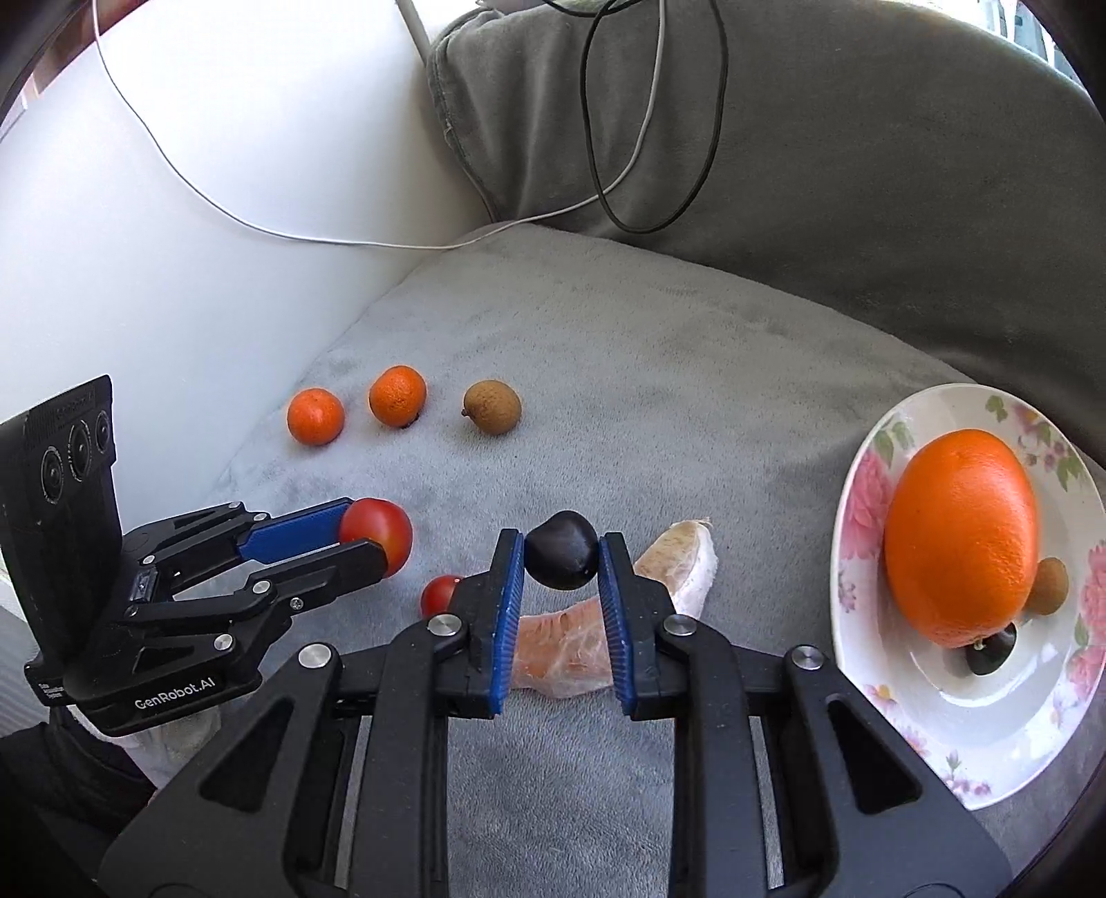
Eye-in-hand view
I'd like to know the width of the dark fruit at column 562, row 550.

0.02 meters.

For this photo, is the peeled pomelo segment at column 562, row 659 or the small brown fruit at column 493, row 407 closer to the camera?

The peeled pomelo segment.

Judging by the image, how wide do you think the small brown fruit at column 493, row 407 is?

0.03 meters.

